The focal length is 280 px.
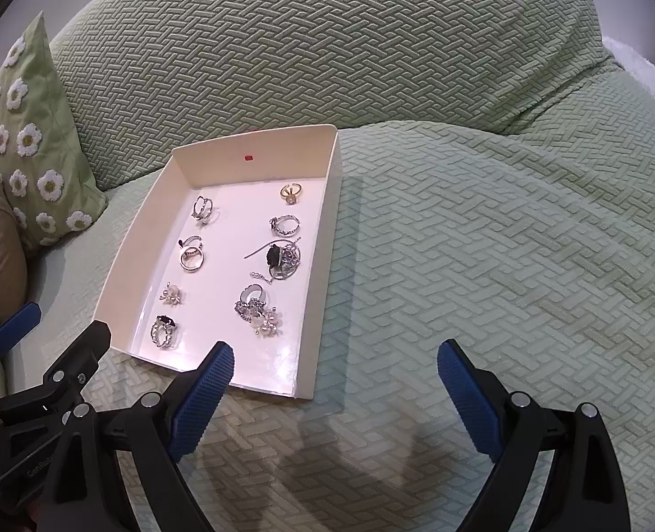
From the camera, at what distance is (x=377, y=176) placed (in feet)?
0.79

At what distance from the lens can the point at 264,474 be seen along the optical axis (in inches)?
5.32

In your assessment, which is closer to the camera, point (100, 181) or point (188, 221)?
point (188, 221)

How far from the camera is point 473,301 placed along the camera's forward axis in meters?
0.17

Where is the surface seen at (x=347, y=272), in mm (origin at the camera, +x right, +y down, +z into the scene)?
(14, 5, 198)

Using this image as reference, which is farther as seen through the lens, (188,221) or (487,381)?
(188,221)

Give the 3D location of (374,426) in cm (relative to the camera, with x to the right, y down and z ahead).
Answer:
(2.8, 9.5, 14.4)

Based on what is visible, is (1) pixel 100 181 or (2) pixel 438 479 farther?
(1) pixel 100 181

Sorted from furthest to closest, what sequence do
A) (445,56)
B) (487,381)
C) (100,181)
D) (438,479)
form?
(100,181), (445,56), (438,479), (487,381)

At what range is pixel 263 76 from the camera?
251 mm

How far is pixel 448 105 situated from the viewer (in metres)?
0.26

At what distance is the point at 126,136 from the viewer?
28.5cm

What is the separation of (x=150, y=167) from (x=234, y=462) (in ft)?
1.25

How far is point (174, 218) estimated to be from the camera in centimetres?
25.0

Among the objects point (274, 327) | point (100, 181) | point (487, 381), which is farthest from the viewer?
point (100, 181)

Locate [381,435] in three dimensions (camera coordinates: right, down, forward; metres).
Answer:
(0.031, 0.100, 0.140)

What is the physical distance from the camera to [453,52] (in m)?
0.21

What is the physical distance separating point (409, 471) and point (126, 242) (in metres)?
0.27

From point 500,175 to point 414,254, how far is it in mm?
120

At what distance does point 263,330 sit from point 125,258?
0.14 metres

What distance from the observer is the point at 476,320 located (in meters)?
0.16

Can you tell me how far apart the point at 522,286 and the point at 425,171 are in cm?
13.1

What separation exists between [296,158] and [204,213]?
0.11 metres
